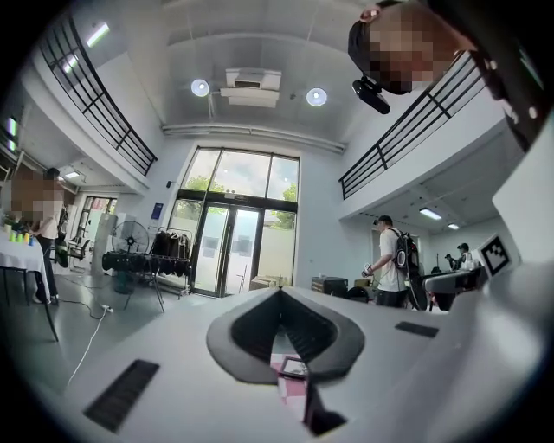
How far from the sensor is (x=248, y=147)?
3.831 metres

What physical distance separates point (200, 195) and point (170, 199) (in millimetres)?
825

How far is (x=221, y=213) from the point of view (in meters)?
3.318

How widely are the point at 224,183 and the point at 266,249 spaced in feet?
7.276

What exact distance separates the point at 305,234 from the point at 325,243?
62.0cm

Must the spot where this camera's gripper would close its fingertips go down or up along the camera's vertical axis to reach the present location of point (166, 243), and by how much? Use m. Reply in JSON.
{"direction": "down", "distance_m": 0.414}

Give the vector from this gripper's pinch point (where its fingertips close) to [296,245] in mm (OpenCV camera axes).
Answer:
(457, 511, 3104)

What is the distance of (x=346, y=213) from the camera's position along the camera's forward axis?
10.188 feet

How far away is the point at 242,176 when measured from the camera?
3689 mm

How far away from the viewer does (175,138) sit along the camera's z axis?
334.2cm

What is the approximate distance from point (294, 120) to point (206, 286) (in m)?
5.853

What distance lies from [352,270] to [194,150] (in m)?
6.035

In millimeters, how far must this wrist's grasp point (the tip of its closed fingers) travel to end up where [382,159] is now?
3233

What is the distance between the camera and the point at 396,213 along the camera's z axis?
10.000 ft

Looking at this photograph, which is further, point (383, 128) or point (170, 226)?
point (170, 226)

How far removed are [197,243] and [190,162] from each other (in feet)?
8.560

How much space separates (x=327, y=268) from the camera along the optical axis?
3127 millimetres

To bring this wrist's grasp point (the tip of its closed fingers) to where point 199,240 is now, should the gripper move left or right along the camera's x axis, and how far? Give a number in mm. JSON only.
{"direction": "left", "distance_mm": 2029}

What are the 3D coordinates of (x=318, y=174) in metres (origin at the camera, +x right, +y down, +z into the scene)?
(1.233, -1.491, 3.771)

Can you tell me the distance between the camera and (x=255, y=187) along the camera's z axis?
364.5cm

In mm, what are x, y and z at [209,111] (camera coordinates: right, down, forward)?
(-2061, -3397, 2973)

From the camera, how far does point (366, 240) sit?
3.430 m

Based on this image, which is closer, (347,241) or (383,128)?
(383,128)

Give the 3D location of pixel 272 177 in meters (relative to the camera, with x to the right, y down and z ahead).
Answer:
(-0.170, -1.358, 3.801)

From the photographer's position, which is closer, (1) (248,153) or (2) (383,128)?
(2) (383,128)
